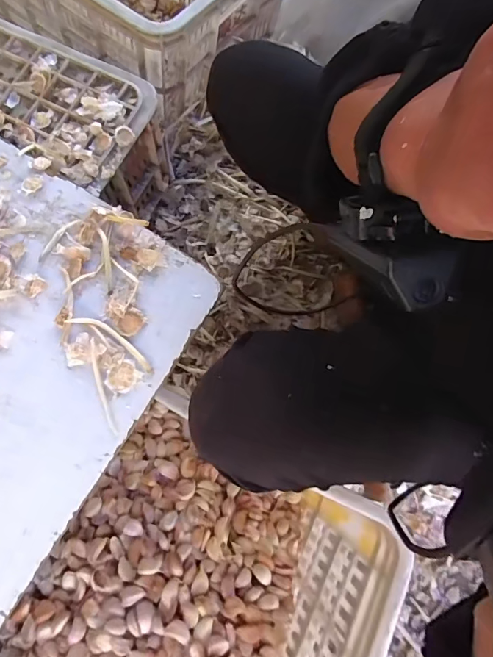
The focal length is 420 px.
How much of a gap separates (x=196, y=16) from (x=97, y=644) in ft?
2.578

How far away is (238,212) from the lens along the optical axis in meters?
0.666

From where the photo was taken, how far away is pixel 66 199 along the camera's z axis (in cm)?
41.0

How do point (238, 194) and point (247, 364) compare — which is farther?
point (238, 194)

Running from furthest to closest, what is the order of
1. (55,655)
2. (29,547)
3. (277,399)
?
(55,655), (29,547), (277,399)

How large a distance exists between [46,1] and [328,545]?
2.785ft

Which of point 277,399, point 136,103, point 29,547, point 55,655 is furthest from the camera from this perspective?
point 55,655

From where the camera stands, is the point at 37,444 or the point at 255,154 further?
the point at 255,154

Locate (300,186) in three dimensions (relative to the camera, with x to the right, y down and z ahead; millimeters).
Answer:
(59, -168, 474)

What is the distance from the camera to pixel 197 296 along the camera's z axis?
0.414 m

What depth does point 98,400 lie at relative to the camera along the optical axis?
15.40 inches

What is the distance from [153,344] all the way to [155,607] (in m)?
0.360

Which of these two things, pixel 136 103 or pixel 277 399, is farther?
pixel 136 103

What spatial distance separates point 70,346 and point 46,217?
14.1cm

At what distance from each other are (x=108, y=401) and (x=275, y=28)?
721 millimetres

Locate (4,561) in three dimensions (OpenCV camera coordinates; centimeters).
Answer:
(-20.6, 19.1, 36.0)

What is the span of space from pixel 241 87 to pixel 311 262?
1.033 feet

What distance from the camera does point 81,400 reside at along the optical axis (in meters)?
0.389

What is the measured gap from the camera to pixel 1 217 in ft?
1.308

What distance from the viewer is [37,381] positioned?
38.3 centimetres

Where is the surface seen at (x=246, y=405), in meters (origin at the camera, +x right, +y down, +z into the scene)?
(-0.003, 0.049, 0.302)

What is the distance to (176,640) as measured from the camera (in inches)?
21.48

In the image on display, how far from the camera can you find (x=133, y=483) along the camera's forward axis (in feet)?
2.075
